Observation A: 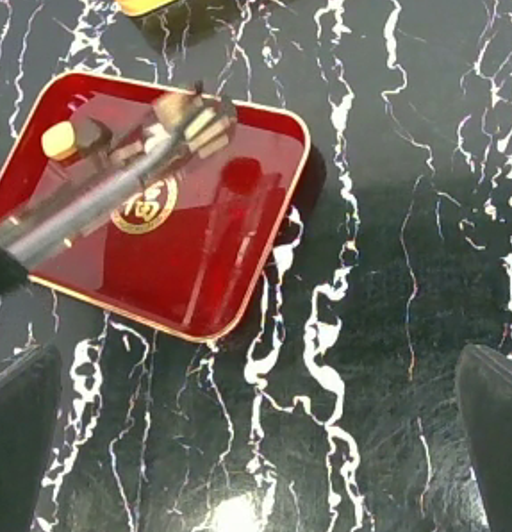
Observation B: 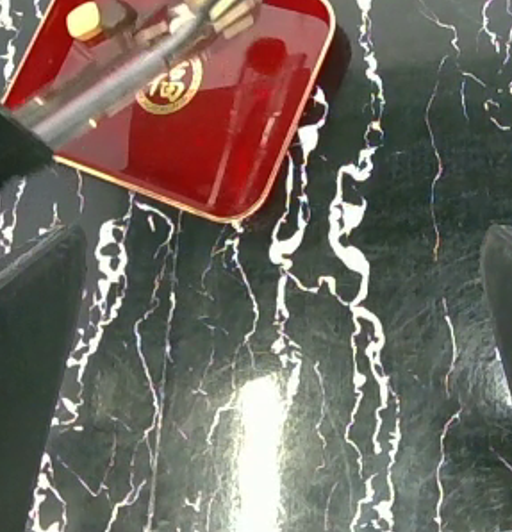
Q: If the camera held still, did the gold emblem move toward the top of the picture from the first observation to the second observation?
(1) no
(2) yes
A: 2
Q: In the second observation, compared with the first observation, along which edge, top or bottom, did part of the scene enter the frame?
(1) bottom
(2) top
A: 1
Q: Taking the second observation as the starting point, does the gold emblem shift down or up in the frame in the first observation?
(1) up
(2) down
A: 2
